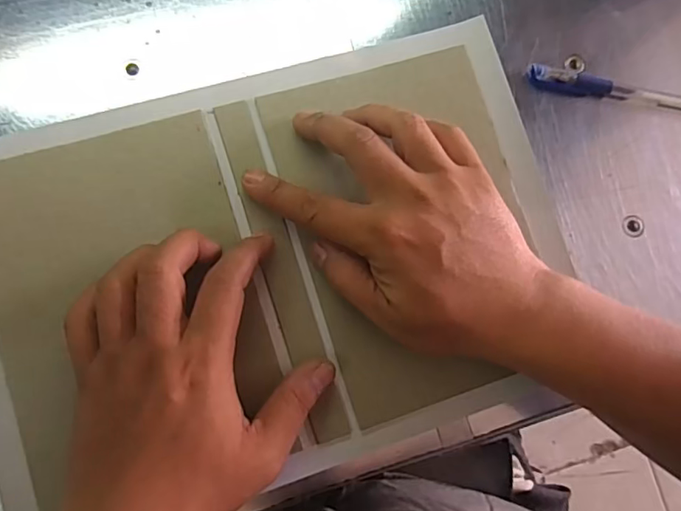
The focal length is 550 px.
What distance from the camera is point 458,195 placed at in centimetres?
29.5

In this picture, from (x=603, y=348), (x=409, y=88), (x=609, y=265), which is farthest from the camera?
(x=609, y=265)

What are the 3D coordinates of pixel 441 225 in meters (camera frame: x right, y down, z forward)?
(0.053, -0.016, 0.287)

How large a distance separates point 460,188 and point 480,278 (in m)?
0.050

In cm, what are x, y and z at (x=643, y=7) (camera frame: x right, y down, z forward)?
(24.5, -20.0, 44.4)

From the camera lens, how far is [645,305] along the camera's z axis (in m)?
0.402

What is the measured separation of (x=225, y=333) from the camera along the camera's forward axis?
281mm

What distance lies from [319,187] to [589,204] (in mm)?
215

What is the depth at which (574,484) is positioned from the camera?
3.784 ft

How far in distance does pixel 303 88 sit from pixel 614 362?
237 millimetres

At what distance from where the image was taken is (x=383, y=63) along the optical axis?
351 millimetres

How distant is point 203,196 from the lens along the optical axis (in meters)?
0.328

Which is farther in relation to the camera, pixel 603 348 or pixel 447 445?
pixel 447 445

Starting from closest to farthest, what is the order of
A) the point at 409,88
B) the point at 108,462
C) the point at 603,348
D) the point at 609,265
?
the point at 108,462 → the point at 603,348 → the point at 409,88 → the point at 609,265

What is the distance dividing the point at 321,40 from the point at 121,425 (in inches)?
11.74

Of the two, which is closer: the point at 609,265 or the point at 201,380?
the point at 201,380

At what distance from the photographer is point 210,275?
0.287 m

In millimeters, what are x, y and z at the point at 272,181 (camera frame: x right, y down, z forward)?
(-40, -43, 318)

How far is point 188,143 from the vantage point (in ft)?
1.080

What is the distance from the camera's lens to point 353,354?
323 mm

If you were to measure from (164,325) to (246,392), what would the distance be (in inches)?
2.64

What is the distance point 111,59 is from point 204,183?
0.135 m
